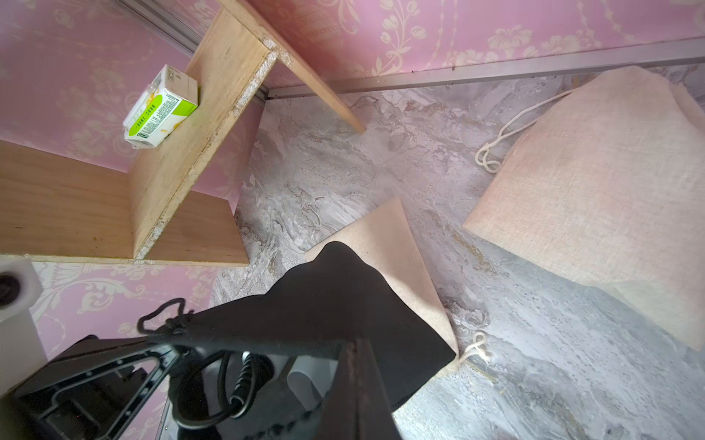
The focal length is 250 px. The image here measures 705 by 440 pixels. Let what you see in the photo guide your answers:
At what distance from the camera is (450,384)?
32.1cm

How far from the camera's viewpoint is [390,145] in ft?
1.413

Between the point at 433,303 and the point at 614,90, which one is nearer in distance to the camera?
the point at 614,90

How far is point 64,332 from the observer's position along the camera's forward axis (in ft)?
1.583

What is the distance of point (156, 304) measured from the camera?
60.1 cm

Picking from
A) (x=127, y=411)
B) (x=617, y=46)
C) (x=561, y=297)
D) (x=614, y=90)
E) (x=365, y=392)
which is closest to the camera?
(x=365, y=392)

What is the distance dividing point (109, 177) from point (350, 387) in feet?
1.973

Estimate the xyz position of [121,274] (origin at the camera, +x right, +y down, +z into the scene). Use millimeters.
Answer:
(-502, 119, 536)

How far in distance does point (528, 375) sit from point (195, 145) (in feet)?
1.652

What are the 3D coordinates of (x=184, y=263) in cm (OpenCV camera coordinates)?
(-31.6, 8.4, 46.4)

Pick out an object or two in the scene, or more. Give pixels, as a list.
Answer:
- packed dryer (302, 381)
- coiled cord (246, 379)

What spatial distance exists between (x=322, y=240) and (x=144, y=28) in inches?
20.76

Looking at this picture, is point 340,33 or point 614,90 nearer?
point 614,90

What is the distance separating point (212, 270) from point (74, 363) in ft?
1.888

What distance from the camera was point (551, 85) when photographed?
32.0 centimetres

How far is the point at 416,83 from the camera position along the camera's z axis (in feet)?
1.422

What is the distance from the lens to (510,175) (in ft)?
0.928

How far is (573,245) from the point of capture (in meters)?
0.235
